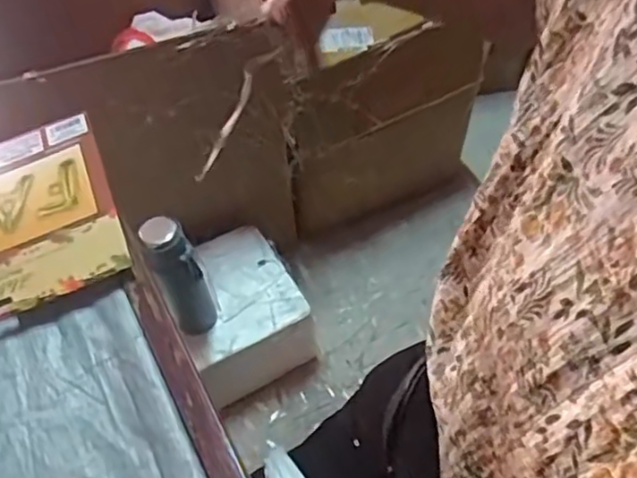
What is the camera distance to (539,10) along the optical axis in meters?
0.44

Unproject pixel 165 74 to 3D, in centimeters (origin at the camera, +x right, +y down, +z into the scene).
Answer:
(-21.6, -23.1, 91.3)

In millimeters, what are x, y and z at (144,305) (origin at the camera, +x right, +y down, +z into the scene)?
(-117, 45, 432)

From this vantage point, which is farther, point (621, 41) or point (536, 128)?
point (536, 128)

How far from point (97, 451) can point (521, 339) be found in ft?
0.86

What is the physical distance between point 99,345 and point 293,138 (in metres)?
0.74

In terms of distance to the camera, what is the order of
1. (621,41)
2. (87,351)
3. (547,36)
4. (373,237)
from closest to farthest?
(621,41), (547,36), (87,351), (373,237)

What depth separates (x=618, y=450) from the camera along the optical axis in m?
0.22

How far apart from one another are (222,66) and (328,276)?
522mm

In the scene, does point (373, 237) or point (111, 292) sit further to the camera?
point (373, 237)

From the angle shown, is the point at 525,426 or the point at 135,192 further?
the point at 135,192

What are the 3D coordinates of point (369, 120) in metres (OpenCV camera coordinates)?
(0.094, -0.213, 1.149)

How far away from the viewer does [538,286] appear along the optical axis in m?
0.27

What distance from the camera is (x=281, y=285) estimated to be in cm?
109.8

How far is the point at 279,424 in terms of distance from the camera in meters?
1.12

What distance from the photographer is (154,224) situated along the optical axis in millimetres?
885

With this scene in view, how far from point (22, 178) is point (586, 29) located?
40.0cm

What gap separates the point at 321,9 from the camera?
0.60m

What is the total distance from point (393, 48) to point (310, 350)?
556 millimetres

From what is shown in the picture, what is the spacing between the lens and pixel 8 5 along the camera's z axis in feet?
4.02

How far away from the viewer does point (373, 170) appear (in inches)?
49.51

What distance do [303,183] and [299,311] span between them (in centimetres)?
26.1

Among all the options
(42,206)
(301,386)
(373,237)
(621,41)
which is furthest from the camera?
(373,237)
